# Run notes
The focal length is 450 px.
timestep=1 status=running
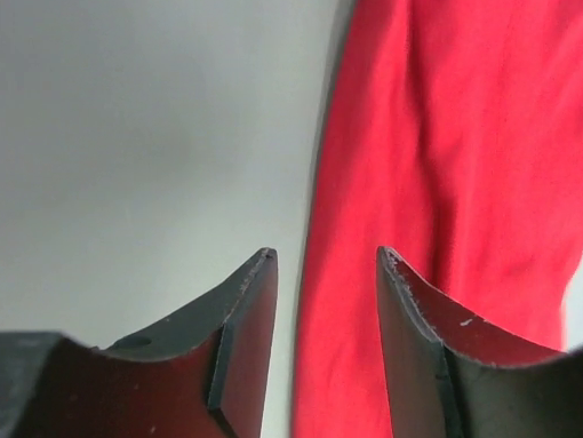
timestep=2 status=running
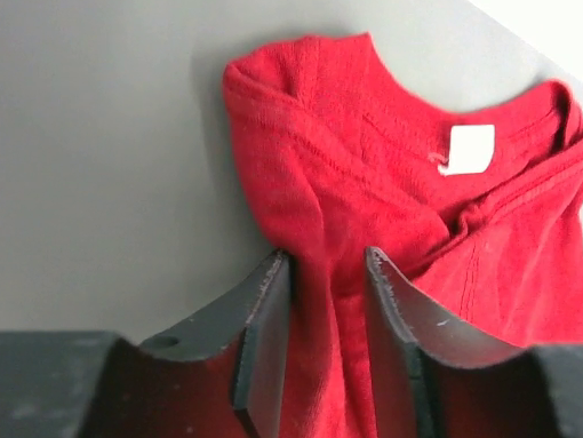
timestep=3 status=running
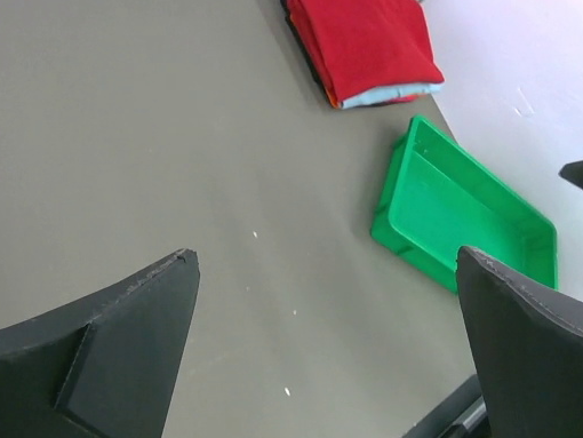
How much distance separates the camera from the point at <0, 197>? 44.6 cm
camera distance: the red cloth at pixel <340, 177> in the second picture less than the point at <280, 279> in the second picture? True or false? false
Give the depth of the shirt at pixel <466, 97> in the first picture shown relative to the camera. 22.5 cm
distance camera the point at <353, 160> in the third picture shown 70.2 cm
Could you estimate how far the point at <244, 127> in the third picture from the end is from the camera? 18.3 cm
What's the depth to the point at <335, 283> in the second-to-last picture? 15.5 cm
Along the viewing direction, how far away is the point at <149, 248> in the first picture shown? 17.9 cm
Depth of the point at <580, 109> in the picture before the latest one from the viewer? 23.6 cm
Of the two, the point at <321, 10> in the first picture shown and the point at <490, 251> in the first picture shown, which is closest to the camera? the point at <321, 10> in the first picture shown
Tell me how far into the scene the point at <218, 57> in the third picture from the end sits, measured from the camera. 17.2 cm
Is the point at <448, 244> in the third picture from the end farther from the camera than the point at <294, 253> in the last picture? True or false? false
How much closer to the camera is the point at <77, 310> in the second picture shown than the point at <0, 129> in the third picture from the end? 2.9 cm
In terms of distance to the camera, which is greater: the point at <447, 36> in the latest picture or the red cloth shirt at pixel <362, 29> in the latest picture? the point at <447, 36> in the latest picture
